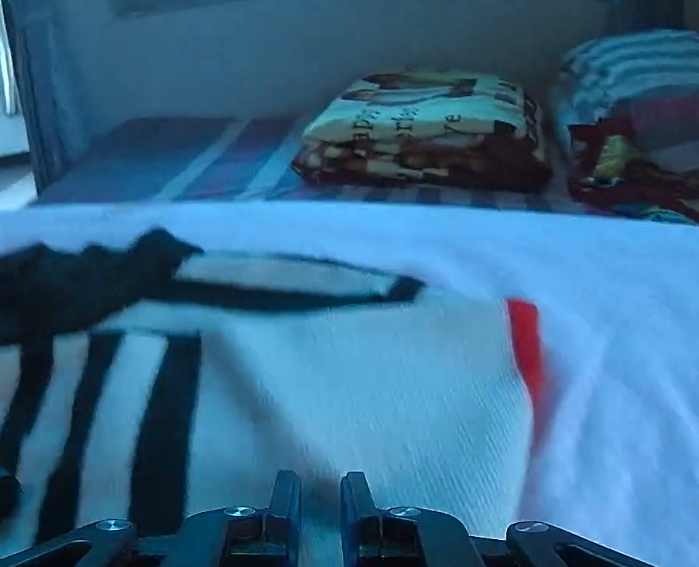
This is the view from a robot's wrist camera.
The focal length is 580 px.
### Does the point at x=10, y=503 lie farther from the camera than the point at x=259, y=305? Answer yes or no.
no

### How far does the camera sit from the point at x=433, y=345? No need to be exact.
0.22m

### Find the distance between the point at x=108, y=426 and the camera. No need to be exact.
0.19m

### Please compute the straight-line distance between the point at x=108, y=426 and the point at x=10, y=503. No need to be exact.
0.05m

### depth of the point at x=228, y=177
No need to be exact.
1.24m

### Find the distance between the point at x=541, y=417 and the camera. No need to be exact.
0.20m

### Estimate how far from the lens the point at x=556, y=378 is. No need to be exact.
0.22m

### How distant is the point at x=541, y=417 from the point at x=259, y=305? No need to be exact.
0.14m

